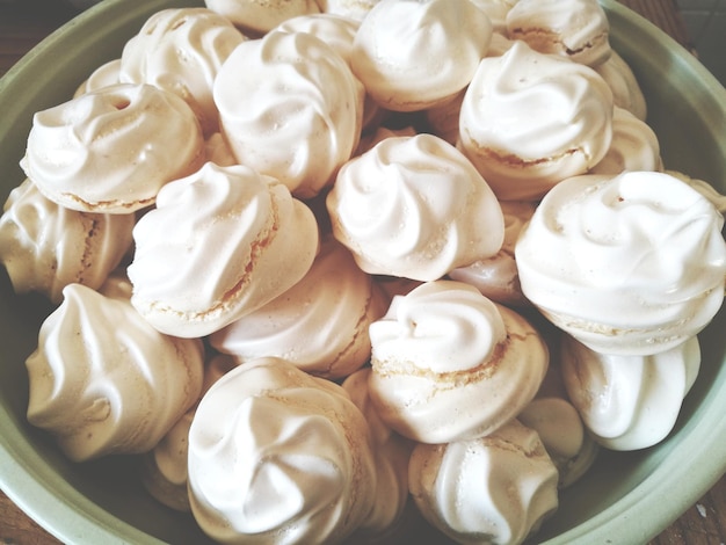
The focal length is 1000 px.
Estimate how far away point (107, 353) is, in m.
0.265
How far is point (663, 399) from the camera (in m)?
0.264
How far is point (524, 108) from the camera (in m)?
0.273
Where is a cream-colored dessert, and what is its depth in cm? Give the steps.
Position in the image: (218, 248)
Edge pixels: (132, 302), (299, 202)
Size in pixels = sqrt((299 - 132)^2 + (302 - 202)^2) = 195 px
True size: about 5.0 cm
Distance from the camera = focal length * true size / size in pixels = 1000 * 5.0 / 195 = 25.6 cm
